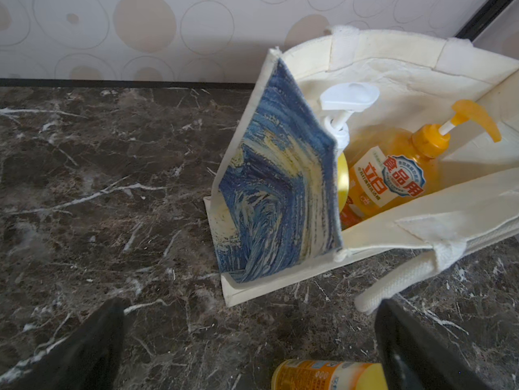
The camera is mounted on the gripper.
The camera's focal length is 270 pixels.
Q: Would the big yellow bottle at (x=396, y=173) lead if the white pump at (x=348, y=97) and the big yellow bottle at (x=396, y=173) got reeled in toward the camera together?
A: No.
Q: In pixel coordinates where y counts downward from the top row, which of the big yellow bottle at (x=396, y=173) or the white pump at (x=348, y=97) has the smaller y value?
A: The white pump.
